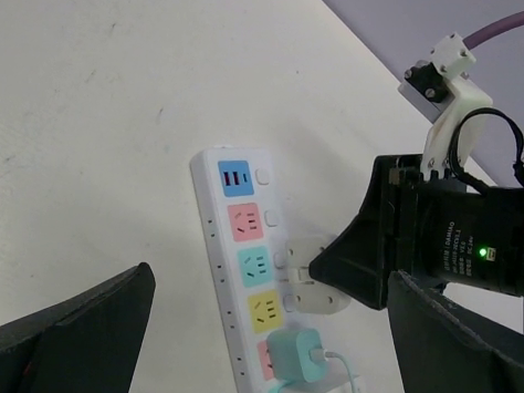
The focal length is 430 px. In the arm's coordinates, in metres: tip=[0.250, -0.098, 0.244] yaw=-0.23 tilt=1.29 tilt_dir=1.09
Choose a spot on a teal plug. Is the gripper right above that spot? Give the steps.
Teal plug: at (291, 347)
Going straight down, the gripper lands at: (70, 322)
Gap right in the image ≈ 0.159 m
Gap up in the image ≈ -0.012 m
Image right, in the arm's axes = (cos(yaw), sin(yaw)) = (cos(-0.23), sin(-0.23)) = (0.974, -0.228)
Image up, in the arm's axes = (-sin(yaw), cos(yaw)) = (0.228, 0.974)
Move = gap right × image right + gap up × image up = 0.159 × (0.974, -0.228) + (-0.012) × (0.228, 0.974) = (0.152, -0.048) m
New position = tip + move = (0.250, -0.098) + (0.152, -0.048) = (0.402, -0.146) m
Distance to move = √(0.152² + (-0.048)²) = 0.159 m
Lined up (within 0.02 m)? 0.159 ≥ 0.02, so no
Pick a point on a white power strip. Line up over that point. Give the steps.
White power strip: at (234, 179)
Going straight down, the gripper lands at: (70, 322)
Gap right in the image ≈ 0.114 m
Gap up in the image ≈ 0.138 m
Image right, in the arm's axes = (cos(yaw), sin(yaw)) = (cos(-0.23), sin(-0.23)) = (0.974, -0.228)
Image up, in the arm's axes = (-sin(yaw), cos(yaw)) = (0.228, 0.974)
Move = gap right × image right + gap up × image up = 0.114 × (0.974, -0.228) + 0.138 × (0.228, 0.974) = (0.143, 0.108) m
New position = tip + move = (0.250, -0.098) + (0.143, 0.108) = (0.393, 0.010) m
Distance to move = √(0.143² + 0.108²) = 0.179 m
Lined up before moving (within 0.02 m)? 0.179 ≥ 0.02, so no
